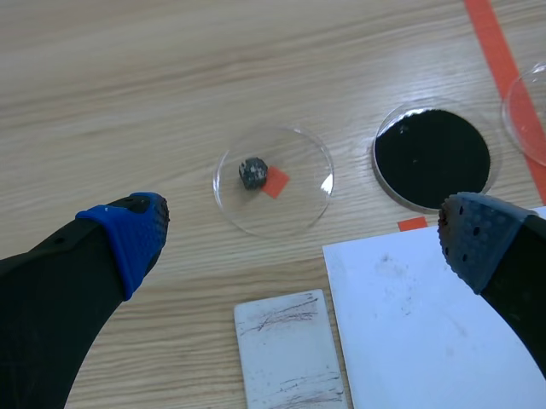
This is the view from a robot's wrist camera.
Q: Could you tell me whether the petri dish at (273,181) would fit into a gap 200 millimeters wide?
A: yep
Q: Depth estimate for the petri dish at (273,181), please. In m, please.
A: I'd say 0.262 meters.
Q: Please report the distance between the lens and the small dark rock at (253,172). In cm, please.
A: About 24.1 centimeters from the camera.
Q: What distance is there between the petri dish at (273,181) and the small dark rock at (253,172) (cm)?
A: Best guess: 2.6 centimeters.
